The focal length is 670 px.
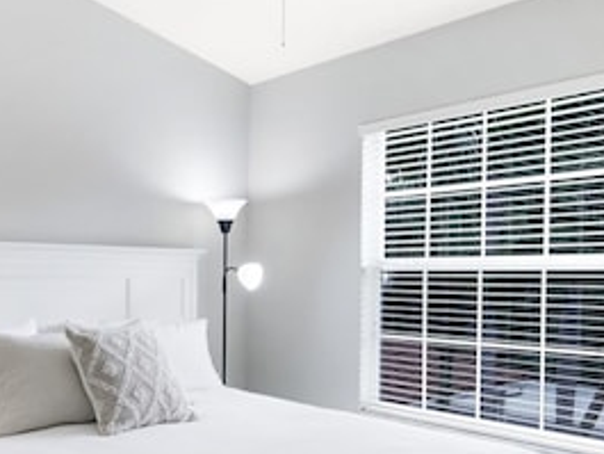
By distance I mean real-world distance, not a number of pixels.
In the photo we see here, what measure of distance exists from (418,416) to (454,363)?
1.07 ft

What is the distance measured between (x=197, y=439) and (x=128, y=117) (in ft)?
6.86

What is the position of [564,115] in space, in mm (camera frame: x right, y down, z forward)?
(1056, -450, 3193)

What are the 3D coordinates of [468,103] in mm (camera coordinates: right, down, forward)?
(725, -551, 3413)

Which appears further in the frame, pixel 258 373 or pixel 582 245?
pixel 258 373

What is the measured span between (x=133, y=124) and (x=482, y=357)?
217 centimetres

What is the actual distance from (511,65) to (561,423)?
1577mm

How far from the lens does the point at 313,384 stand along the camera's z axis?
389cm

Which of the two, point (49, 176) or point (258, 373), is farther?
point (258, 373)

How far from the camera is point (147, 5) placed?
11.8 ft

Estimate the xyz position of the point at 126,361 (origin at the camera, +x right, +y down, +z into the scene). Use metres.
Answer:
(-0.65, 0.50, 2.39)

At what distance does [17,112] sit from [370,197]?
6.23 feet

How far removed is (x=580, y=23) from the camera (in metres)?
3.13

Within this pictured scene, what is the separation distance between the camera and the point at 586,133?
312cm

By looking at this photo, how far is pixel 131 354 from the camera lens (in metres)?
2.43

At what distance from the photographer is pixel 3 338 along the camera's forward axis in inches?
94.3

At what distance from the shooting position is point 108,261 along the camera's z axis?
11.2 feet

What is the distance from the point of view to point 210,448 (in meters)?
2.10

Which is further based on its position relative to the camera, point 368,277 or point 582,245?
point 368,277

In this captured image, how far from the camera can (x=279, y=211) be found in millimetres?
4165

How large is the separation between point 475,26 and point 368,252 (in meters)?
1.19
